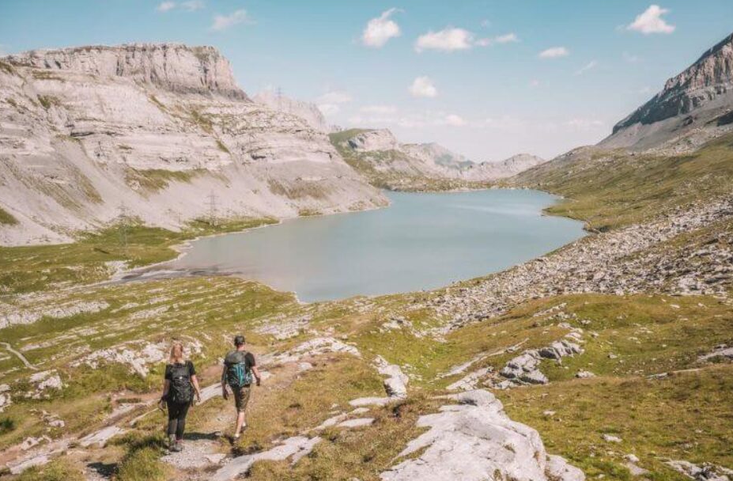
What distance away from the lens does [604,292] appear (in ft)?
184

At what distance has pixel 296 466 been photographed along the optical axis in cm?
1496

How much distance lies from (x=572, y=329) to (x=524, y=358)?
750cm

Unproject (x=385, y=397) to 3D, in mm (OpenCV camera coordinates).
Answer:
(1024, 8367, 23291)

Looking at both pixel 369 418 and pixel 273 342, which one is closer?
pixel 369 418

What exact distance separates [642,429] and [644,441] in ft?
4.36

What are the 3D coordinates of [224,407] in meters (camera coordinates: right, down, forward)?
(-7.09, 8.36, 22.12)

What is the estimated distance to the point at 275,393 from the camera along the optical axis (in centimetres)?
2384

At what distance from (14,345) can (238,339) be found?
7841 centimetres

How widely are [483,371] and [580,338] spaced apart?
28.6ft

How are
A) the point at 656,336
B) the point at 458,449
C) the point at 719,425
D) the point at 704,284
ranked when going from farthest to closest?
the point at 704,284
the point at 656,336
the point at 719,425
the point at 458,449

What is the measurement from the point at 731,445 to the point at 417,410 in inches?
458

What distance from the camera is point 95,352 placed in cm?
4012

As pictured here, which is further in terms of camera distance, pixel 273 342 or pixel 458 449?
pixel 273 342

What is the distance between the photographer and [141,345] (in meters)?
41.5

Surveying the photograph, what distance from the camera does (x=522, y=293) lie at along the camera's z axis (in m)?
68.7

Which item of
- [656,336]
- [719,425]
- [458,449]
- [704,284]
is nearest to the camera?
[458,449]

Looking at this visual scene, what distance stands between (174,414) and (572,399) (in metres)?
19.6

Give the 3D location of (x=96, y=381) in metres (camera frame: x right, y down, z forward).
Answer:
(-22.39, 11.71, 36.75)

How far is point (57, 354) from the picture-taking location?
68733 millimetres

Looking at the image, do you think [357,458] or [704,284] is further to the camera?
[704,284]

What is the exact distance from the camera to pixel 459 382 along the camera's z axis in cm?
3193

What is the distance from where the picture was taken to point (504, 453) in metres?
14.0
